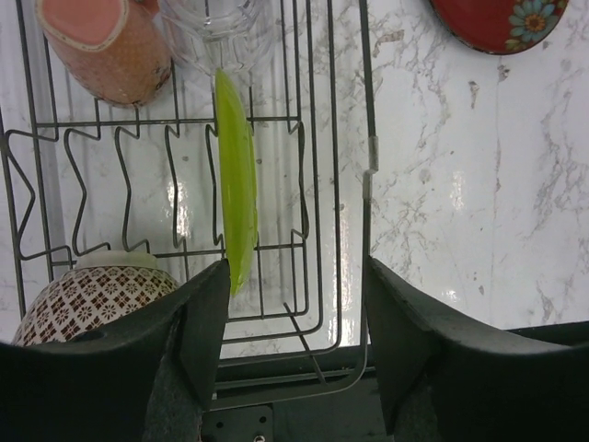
Does the part of the red patterned plate located at (x=495, y=27) lie within pixel columns 0 to width / 2? Answer: no
After a vertical flip (top swapped with bottom), which half of the image would the part of the red patterned plate located at (x=495, y=27) be in, right or left? Answer: right
